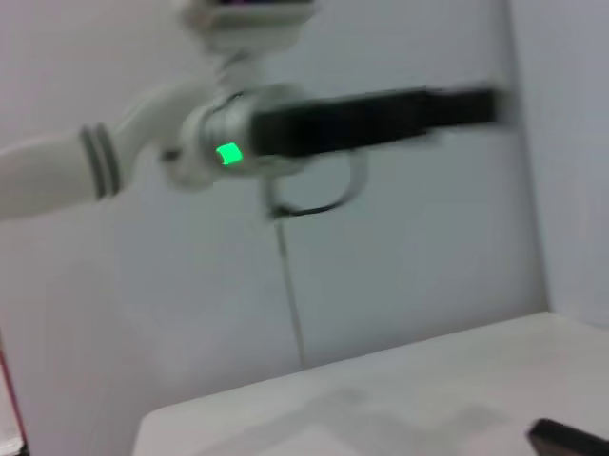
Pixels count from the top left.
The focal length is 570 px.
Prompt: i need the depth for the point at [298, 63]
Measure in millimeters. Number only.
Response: 751

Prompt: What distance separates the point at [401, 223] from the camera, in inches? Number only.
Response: 32.2

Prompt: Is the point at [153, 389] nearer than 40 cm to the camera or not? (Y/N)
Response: N

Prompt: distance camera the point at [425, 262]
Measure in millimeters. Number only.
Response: 834

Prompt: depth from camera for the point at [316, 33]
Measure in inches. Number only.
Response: 29.5

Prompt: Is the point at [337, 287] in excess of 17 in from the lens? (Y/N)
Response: Y

